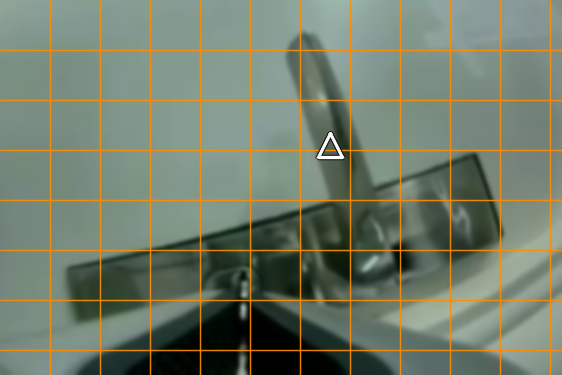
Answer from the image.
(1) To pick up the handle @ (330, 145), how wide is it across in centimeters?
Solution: 2.2 centimetres.
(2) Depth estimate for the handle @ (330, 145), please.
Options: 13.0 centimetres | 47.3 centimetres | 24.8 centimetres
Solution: 13.0 centimetres
